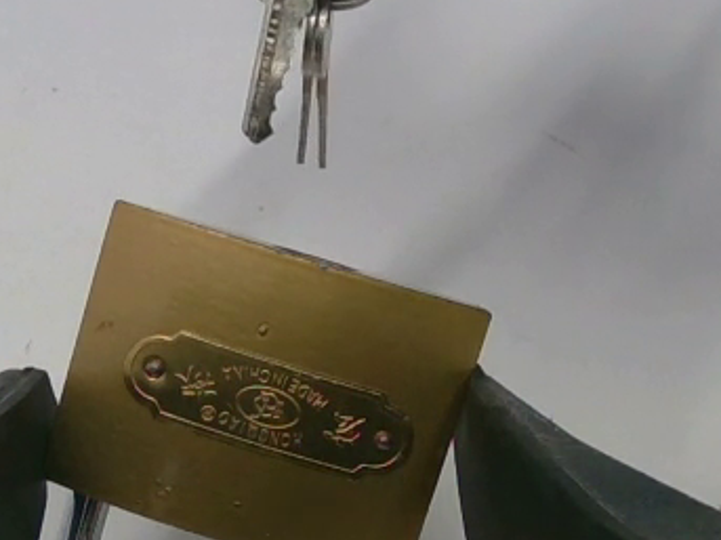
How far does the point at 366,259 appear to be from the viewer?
0.900 feet

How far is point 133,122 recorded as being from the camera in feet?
0.99

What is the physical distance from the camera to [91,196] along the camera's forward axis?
0.28 meters

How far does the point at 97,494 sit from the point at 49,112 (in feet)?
0.67

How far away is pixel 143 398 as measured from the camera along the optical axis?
0.432 ft

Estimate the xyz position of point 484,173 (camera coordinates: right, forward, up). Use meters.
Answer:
(0.044, 0.306, 0.035)

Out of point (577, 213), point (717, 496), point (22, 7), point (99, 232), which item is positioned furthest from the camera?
point (22, 7)

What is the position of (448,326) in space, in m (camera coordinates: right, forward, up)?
(0.014, 0.136, -0.009)

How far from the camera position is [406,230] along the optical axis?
0.28 m

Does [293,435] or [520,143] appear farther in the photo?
[520,143]

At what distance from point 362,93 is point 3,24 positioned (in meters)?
0.15

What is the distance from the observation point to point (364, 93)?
0.33 meters

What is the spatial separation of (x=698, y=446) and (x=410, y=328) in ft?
0.49

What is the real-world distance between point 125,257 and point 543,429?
70 mm

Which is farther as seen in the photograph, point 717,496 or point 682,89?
point 682,89

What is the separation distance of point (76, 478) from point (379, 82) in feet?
0.76

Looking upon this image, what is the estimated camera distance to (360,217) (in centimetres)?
28.5

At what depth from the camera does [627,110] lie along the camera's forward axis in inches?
13.29

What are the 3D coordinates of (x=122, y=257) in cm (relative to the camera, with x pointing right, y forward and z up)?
(-3.9, 13.3, 0.2)

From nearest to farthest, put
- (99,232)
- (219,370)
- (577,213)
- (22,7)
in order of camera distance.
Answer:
(219,370) → (99,232) → (577,213) → (22,7)

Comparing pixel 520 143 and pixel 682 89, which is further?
pixel 682 89

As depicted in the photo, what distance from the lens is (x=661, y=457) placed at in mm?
244

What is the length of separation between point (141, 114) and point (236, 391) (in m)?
0.20
